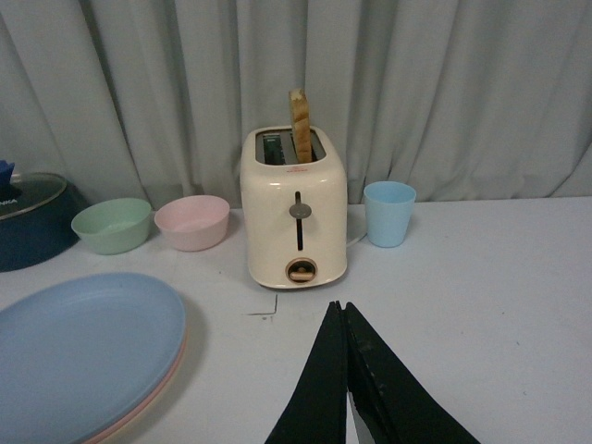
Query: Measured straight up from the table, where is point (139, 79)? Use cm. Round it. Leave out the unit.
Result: 23
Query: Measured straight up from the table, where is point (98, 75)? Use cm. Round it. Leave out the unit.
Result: 24
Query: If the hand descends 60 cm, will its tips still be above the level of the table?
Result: No
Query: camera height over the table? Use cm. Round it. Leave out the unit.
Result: 33
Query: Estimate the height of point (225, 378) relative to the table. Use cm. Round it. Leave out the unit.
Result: 0
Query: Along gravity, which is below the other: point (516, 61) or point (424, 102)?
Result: point (424, 102)
